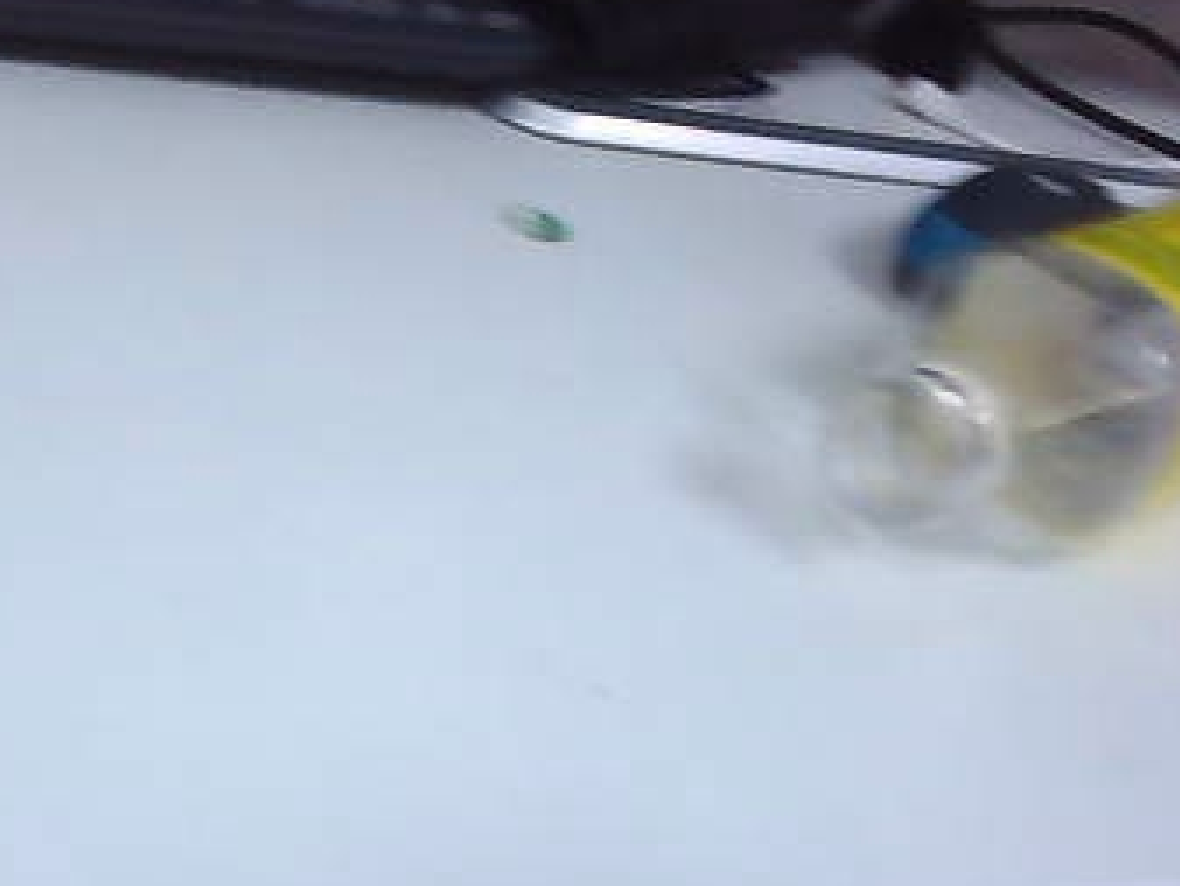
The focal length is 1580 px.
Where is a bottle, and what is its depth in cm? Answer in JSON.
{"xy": [1101, 362], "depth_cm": 32.5}
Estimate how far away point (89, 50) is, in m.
0.446
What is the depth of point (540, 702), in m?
0.272
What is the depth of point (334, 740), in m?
0.252
